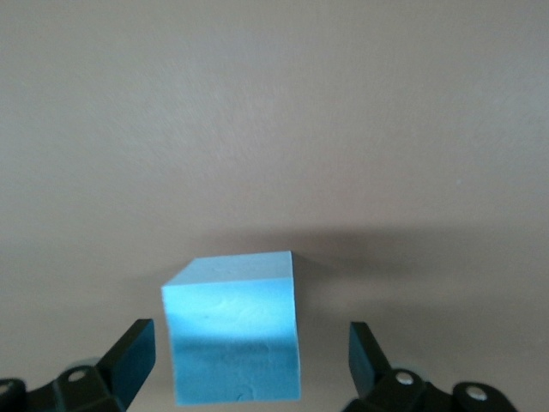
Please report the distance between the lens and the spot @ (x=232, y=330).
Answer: roughly 14.5 cm
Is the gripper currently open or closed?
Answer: The gripper is open.
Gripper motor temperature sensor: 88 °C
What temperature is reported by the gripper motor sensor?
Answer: The gripper motor sensor reports a temperature of 88 °C.
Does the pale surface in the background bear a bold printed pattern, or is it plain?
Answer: The pale surface is plain, with no bold printed pattern.
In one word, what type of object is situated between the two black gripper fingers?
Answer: Block
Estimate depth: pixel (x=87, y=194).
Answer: roughly 20.8 cm
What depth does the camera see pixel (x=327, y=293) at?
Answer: roughly 20.8 cm
